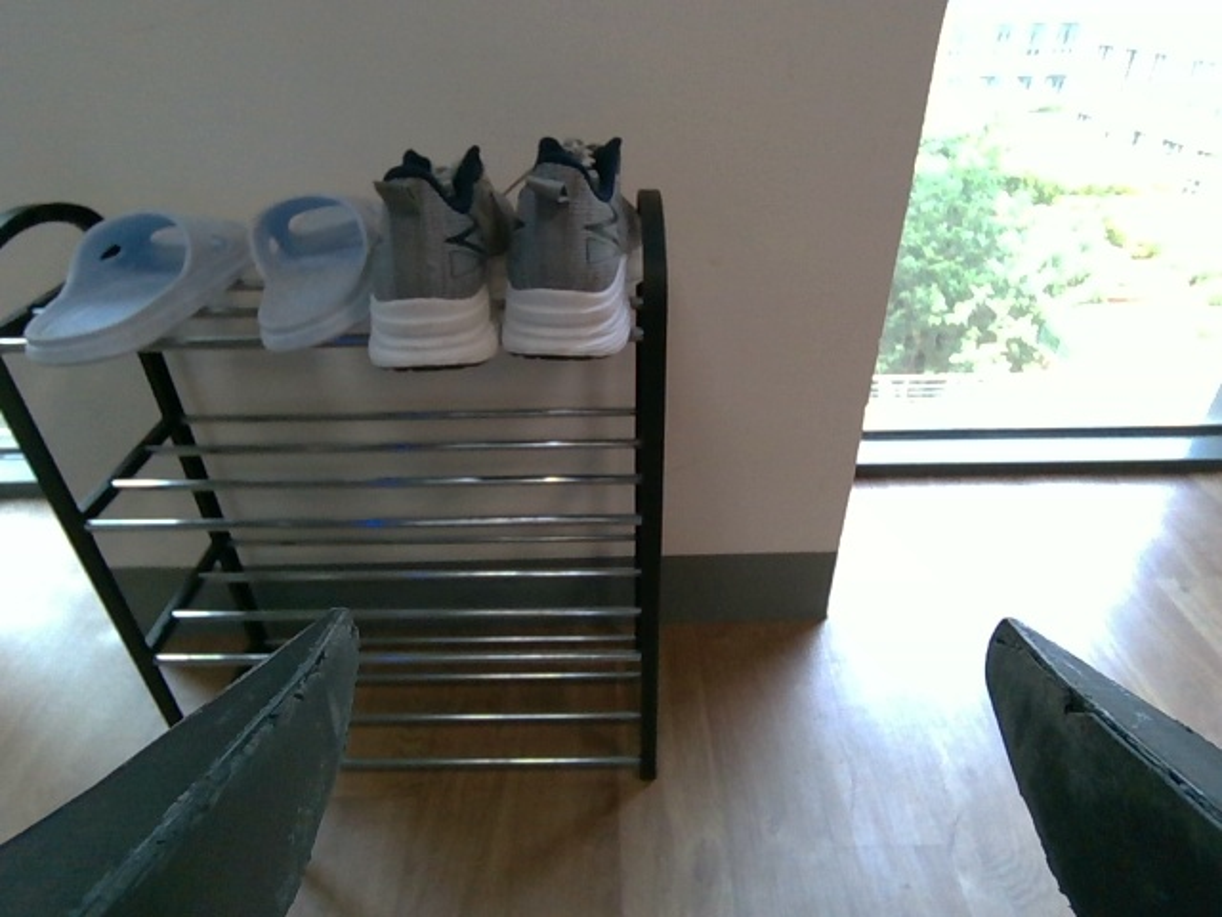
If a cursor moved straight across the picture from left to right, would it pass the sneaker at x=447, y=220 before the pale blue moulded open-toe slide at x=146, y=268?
No.
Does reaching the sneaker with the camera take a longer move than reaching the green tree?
No.
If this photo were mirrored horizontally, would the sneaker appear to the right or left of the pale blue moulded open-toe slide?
Left.
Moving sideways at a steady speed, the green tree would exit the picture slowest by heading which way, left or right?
Left.
